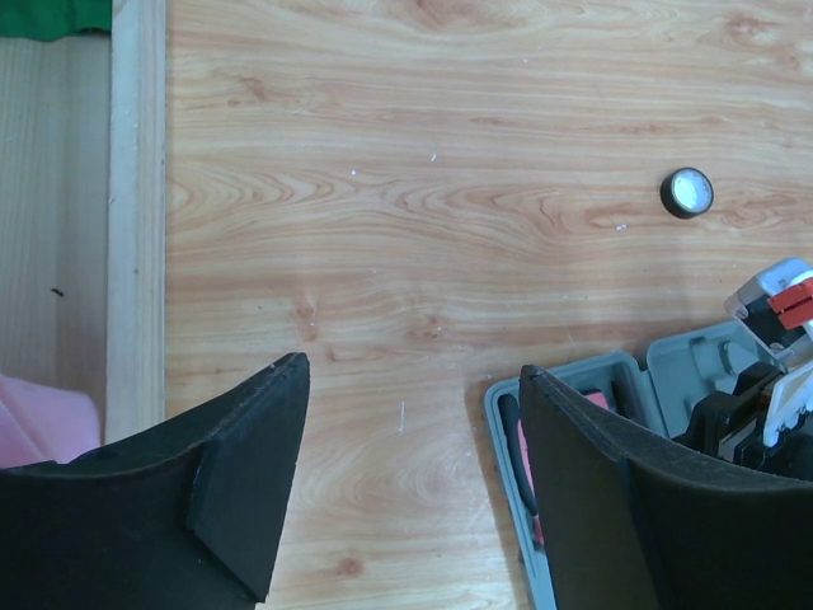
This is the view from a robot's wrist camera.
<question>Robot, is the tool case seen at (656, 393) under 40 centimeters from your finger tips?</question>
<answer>yep</answer>
